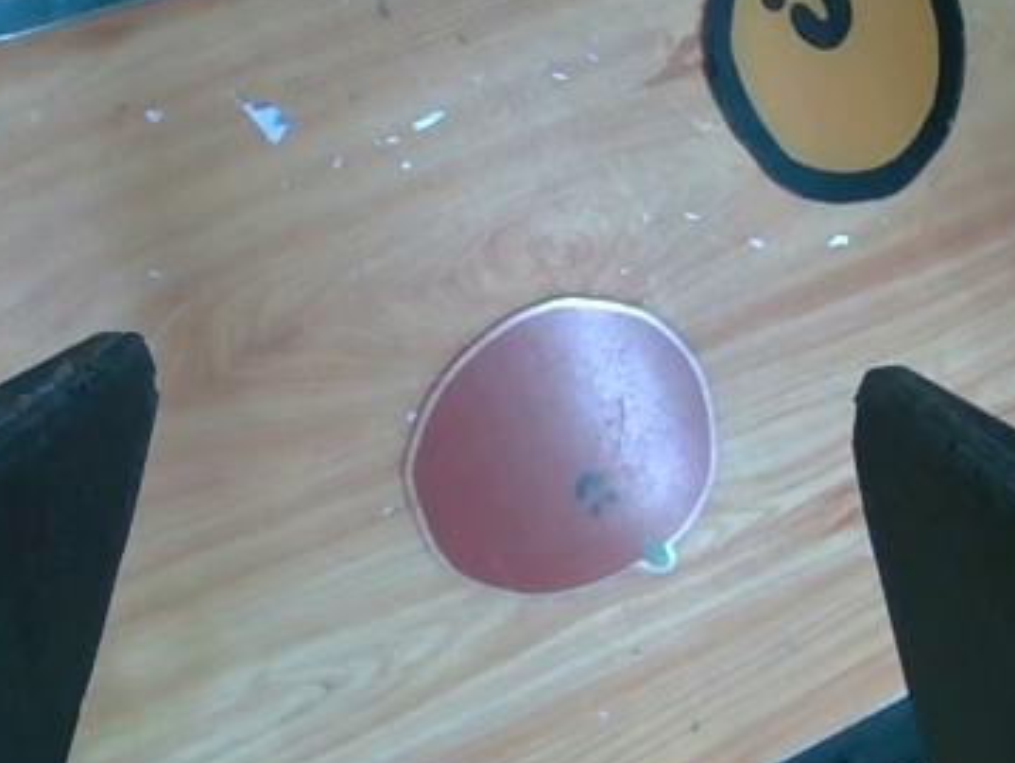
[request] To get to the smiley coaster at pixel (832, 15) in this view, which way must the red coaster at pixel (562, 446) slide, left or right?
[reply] Right
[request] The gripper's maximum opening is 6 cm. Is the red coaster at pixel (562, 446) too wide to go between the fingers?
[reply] Yes
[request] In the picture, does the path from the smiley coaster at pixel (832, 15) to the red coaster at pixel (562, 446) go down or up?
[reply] Down
